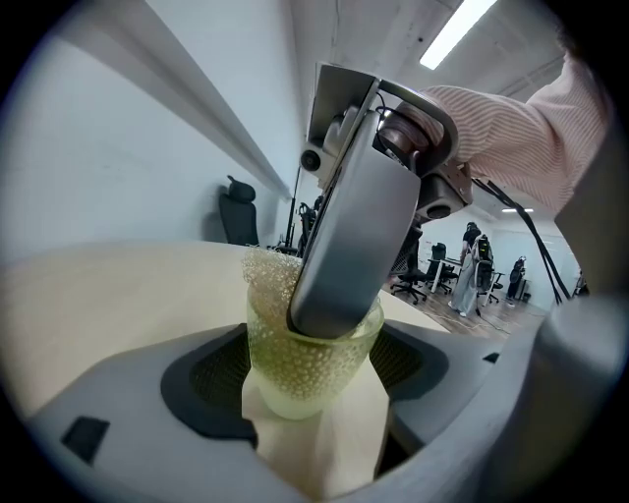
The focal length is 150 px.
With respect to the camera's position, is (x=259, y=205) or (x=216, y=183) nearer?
(x=216, y=183)

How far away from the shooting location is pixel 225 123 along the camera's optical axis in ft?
2.320

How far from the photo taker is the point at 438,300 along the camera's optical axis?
2.151 metres

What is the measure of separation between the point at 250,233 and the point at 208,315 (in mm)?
1119

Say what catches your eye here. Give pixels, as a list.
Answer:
- green glass cup (286,365)

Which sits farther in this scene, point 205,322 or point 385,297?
point 385,297

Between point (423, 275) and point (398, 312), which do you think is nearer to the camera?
point (398, 312)

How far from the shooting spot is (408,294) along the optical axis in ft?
7.530

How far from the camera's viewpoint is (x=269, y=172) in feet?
5.628

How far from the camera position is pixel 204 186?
2.607 ft

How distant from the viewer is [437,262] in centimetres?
260.8

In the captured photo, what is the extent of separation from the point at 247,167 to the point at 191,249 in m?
1.188

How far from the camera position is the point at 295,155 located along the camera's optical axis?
2620 millimetres

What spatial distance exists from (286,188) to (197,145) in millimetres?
1952

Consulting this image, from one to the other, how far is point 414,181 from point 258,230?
2102 millimetres

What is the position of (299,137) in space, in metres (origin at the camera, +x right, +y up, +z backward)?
(-0.239, 2.277, -2.562)

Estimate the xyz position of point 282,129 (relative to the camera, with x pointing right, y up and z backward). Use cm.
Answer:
(-35.3, 149.6, -152.1)

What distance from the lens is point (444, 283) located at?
279.6 centimetres
